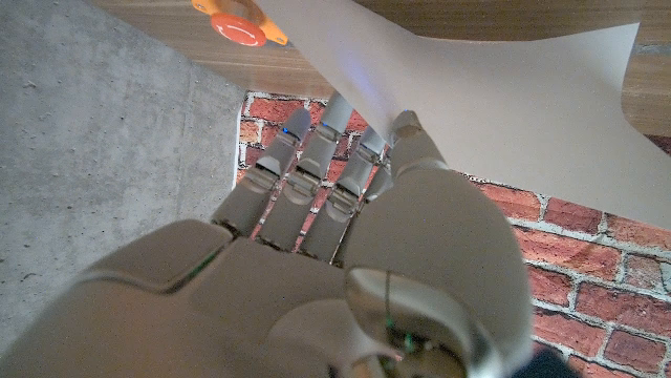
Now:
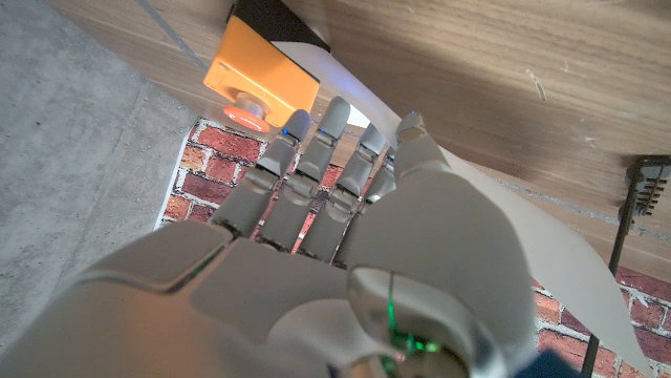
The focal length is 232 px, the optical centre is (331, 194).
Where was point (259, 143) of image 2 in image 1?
[302, 102]
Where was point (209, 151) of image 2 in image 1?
[260, 122]
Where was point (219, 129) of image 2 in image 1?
[266, 98]
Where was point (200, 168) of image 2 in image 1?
[256, 140]
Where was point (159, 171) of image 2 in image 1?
[224, 149]
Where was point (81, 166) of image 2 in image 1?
[161, 151]
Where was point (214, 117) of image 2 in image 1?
[258, 87]
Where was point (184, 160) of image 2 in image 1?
[241, 135]
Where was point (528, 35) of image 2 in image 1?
out of view
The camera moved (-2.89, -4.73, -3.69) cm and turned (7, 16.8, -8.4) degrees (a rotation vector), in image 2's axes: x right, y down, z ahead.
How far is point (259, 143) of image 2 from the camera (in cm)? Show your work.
Same point in image 1: (302, 102)
Lens distortion: small, but non-square pixels can throw off triangulation
Depth ≈ 66.0 cm
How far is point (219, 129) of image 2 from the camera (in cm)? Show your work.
Same point in image 1: (266, 98)
Lens distortion: small, but non-square pixels can throw off triangulation
Depth ≈ 66.2 cm
